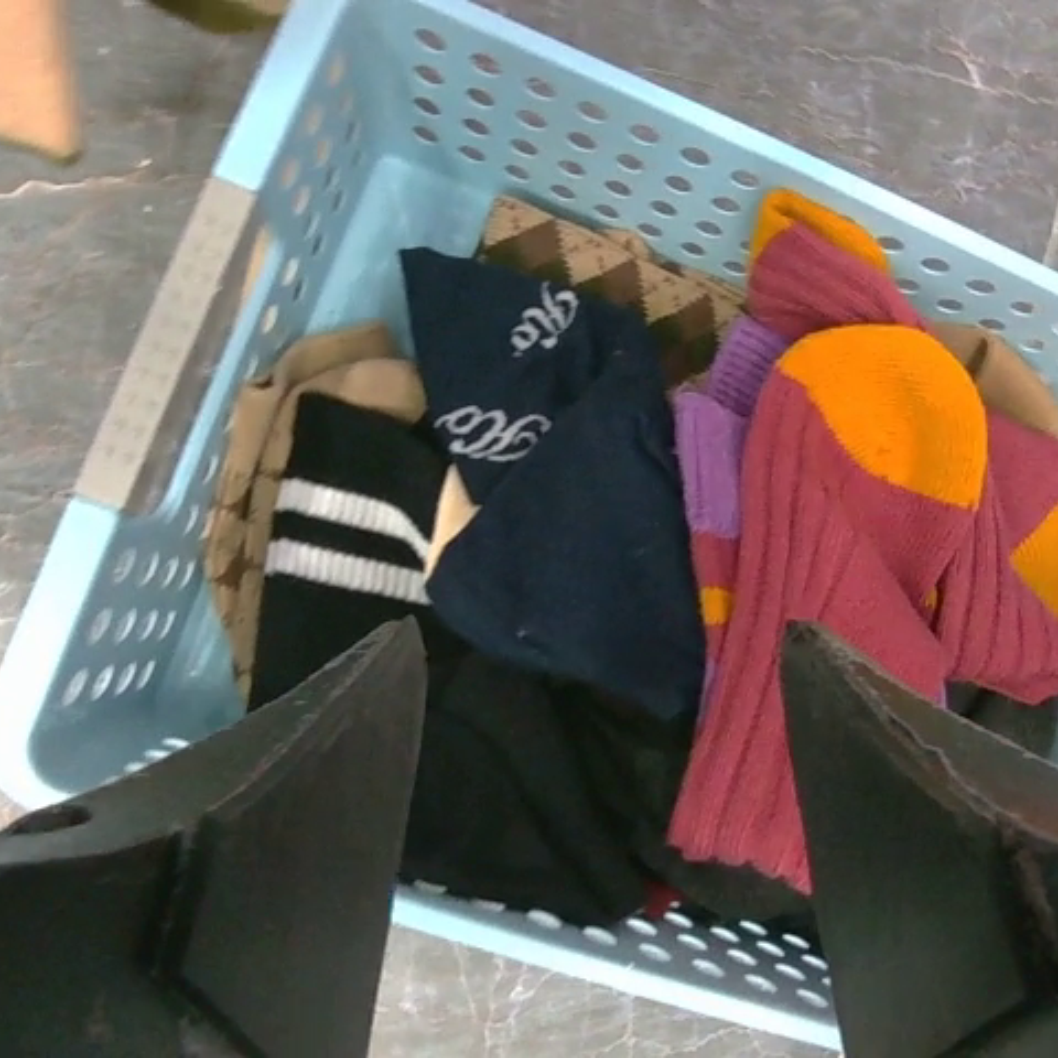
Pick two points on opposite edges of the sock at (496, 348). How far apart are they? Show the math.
Real size ≈ 5.8 cm
Edges: (426, 386), (593, 297)
Size in the image = √((593 − 426)² + (386 − 297)²) = 189 px
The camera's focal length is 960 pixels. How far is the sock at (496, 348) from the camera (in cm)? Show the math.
Distance from the camera = focal length × real size / size in the image = 960 × 5.8 / 189 = 29.5 cm
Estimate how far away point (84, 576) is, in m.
0.206
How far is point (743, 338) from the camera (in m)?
0.288
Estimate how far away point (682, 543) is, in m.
0.254
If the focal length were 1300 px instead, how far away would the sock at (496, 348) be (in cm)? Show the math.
Distance from the camera = focal length × real size / size in the image = 1300 × 5.8 / 189 = 39.9 cm
